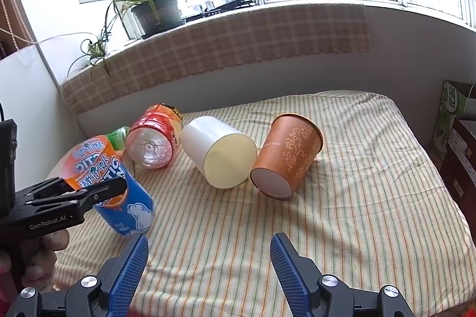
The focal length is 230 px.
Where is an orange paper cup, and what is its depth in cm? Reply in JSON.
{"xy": [294, 139], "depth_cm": 23.0}
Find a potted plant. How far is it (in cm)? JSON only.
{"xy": [153, 7], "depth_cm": 49.2}
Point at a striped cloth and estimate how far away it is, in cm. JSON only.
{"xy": [374, 214], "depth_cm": 19.0}
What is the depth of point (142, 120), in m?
0.337
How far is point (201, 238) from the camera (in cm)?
24.5
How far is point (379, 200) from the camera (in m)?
0.198
